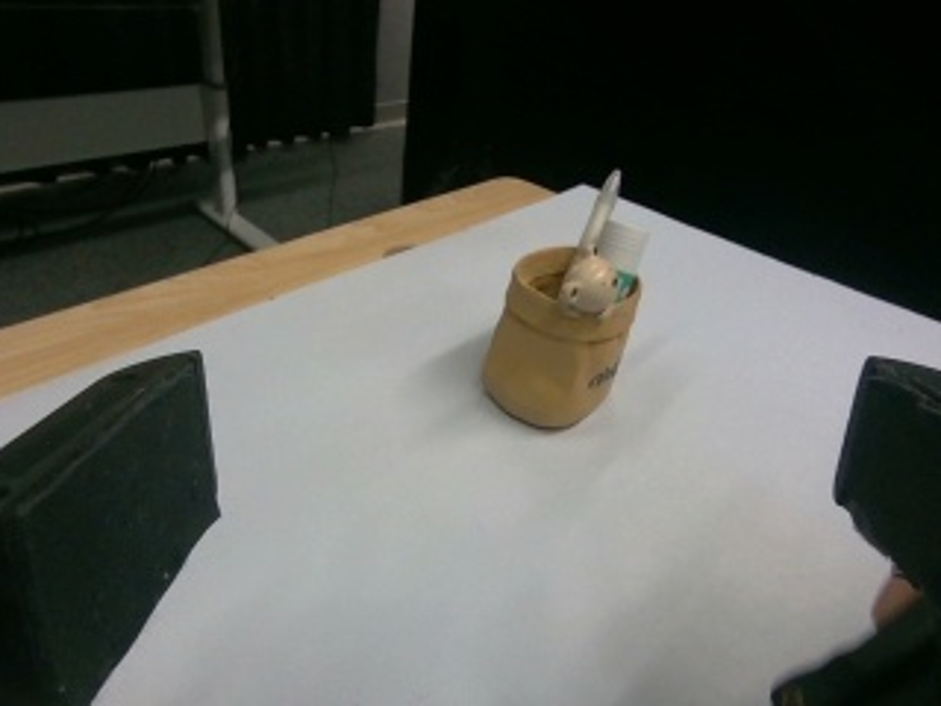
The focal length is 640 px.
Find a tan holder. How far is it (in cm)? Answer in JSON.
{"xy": [554, 357], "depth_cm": 33.6}
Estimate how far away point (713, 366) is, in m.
0.436
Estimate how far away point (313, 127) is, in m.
2.519
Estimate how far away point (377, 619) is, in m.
0.254
